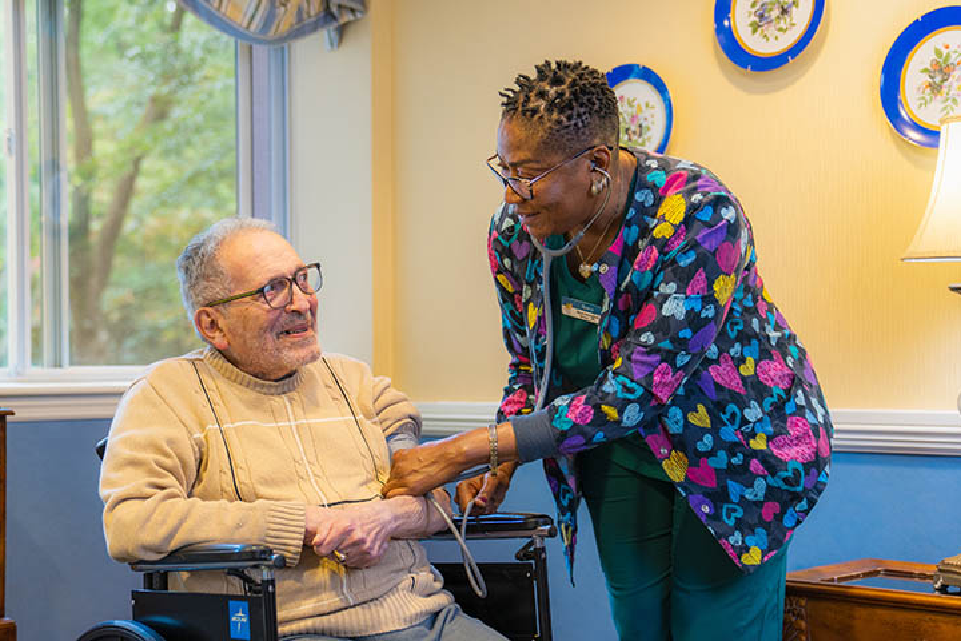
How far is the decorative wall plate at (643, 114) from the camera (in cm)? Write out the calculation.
Edges: (633, 63), (654, 152)
True size ≈ 23.9 cm
Apparent size = √((654 - 633)² + (152 - 63)²) = 91 px
Focal length ≈ 1070 px
Depth = focal length · true size / apparent size = 1070 · 23.9 / 91 = 281.0 cm
